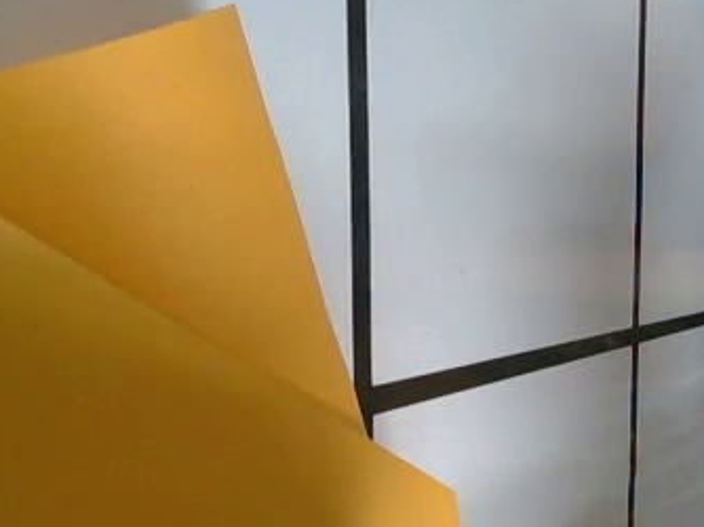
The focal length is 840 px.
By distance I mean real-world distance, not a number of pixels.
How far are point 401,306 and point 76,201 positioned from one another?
0.054 m

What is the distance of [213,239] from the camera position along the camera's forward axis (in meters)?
0.088

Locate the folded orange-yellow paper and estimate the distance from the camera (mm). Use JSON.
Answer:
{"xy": [66, 422], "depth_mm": 72}

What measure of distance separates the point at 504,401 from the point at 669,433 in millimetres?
89

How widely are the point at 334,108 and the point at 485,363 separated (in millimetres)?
53

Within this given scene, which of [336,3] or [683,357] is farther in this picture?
[683,357]

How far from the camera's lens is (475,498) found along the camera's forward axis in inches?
5.31

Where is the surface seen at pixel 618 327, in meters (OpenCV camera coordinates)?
(0.058, 0.014, 0.181)

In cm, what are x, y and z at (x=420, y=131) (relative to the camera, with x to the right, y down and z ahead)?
(1.0, -1.9, 12.2)

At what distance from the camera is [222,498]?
8.4cm

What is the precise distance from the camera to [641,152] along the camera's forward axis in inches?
7.44

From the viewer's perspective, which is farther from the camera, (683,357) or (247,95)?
(683,357)

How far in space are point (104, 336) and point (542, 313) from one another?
9.7 cm

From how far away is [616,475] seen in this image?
18.2 centimetres

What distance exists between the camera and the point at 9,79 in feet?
0.234

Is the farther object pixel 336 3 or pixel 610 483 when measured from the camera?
pixel 610 483

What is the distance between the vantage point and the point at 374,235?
0.114 m

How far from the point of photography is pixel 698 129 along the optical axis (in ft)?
0.723
